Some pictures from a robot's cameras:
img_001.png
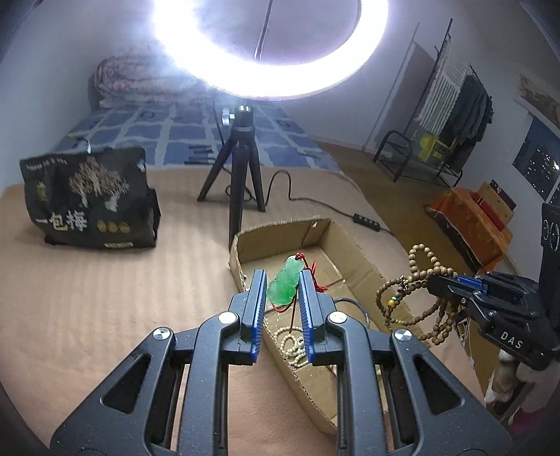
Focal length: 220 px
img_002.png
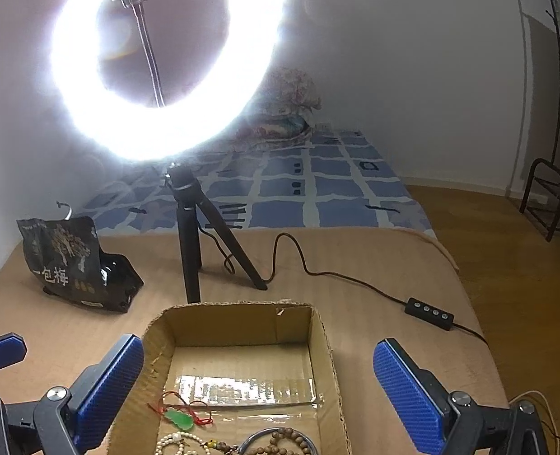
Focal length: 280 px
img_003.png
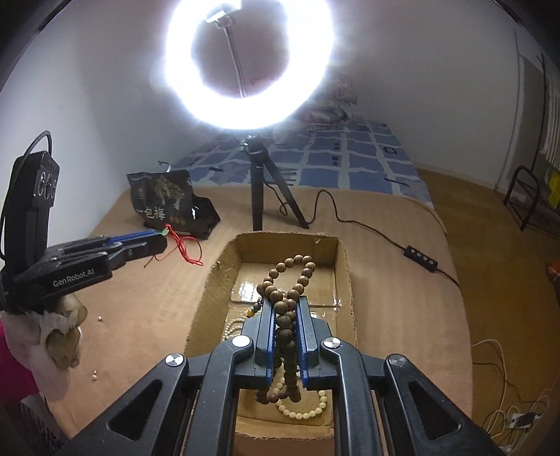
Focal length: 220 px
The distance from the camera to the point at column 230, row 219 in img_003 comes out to 18.6 in.
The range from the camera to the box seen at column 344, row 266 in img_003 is 10.8 in.
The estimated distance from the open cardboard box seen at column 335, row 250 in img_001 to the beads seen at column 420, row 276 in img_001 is 7.4 in.
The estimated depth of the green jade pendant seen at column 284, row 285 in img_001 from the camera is 4.5 in.
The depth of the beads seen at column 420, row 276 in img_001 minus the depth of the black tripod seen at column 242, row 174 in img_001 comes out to -5.1 in.
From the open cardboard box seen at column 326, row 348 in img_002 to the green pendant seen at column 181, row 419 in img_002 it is 6.1 in.
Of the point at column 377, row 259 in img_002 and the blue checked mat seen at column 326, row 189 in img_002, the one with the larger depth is the blue checked mat seen at column 326, row 189 in img_002.
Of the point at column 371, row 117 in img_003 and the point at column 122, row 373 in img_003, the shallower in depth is the point at column 122, row 373 in img_003.
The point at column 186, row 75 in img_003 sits 9.5 in from the camera.
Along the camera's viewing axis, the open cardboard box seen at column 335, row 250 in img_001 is 13.3 in out.
